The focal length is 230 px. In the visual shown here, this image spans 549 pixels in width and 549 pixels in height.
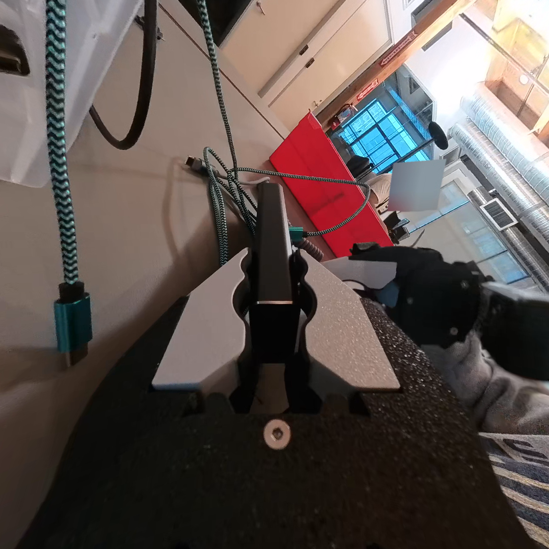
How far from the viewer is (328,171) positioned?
40.3cm

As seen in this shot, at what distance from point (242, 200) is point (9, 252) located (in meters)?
0.174

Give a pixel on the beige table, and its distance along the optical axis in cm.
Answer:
(119, 237), 12.0 cm

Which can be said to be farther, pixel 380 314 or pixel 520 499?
pixel 520 499

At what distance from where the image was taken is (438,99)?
384.1cm

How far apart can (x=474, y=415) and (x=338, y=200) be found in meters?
0.369

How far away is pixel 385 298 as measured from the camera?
0.707 feet

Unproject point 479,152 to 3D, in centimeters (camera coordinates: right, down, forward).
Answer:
(382.0, -226.8, 428.3)

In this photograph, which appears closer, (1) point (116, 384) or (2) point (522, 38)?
(1) point (116, 384)

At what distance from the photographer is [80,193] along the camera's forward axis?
11.6 centimetres

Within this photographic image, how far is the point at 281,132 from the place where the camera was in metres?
0.695

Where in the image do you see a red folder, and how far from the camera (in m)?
(326, 190), 0.420 m

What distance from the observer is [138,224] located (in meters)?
0.134

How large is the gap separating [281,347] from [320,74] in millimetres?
5403

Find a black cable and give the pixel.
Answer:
(141, 113)

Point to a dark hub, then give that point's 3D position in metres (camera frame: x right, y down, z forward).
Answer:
(272, 231), at (-0.002, -0.028, 0.151)

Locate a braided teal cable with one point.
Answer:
(63, 178)

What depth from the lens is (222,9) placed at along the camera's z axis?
2.931 meters

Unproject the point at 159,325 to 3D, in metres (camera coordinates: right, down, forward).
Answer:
(-0.040, 0.018, 0.080)

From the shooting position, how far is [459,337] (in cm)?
19.4

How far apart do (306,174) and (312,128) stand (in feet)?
0.236

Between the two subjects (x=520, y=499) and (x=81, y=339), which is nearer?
(x=81, y=339)
